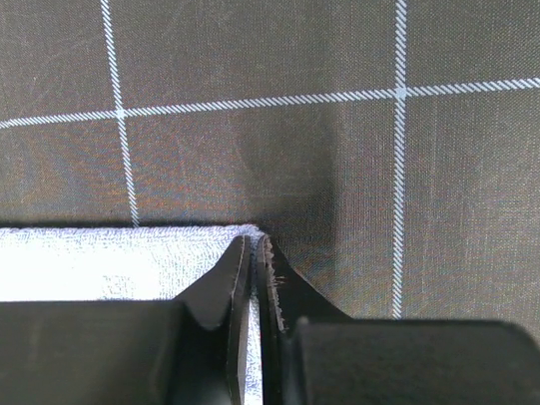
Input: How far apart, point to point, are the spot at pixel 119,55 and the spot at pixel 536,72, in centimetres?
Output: About 14.2 cm.
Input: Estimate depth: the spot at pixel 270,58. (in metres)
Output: About 0.135 m.
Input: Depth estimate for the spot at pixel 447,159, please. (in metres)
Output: About 0.131 m.
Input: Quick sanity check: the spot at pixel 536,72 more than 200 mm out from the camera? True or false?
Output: False.
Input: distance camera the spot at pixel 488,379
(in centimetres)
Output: About 3.1 cm.
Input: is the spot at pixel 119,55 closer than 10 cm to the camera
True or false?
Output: False.
